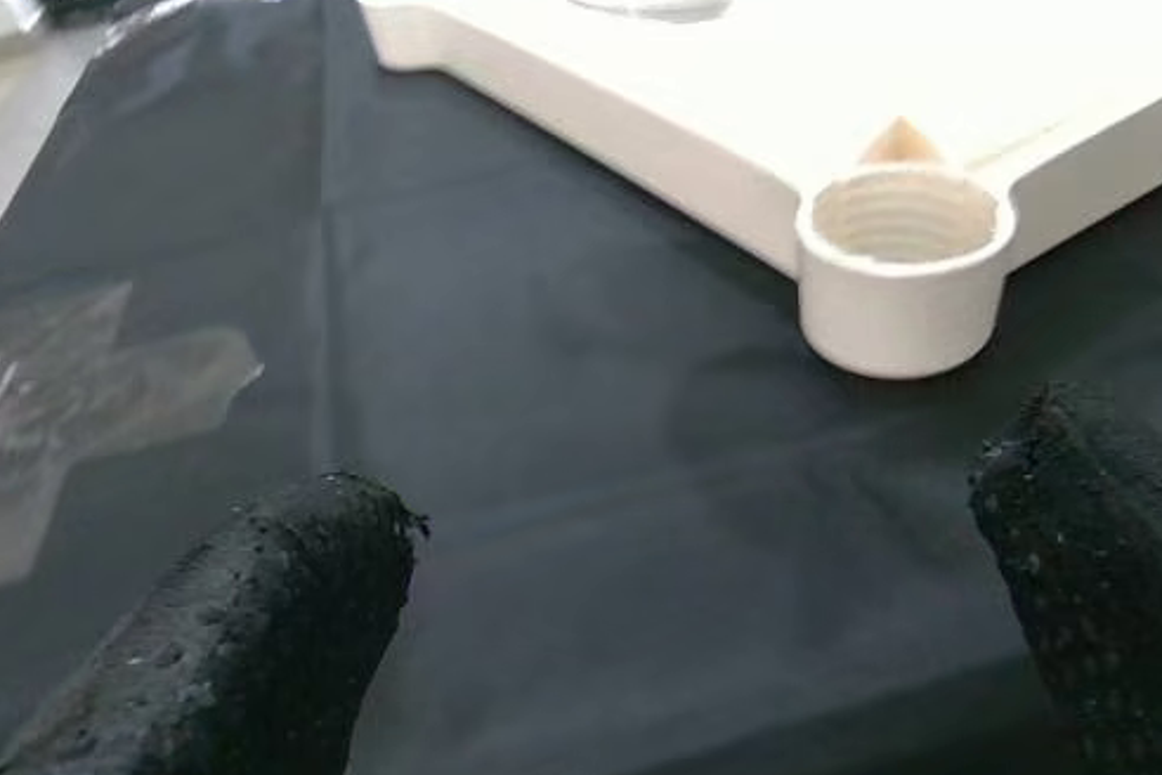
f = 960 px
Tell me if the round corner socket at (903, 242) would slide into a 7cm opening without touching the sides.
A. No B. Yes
B
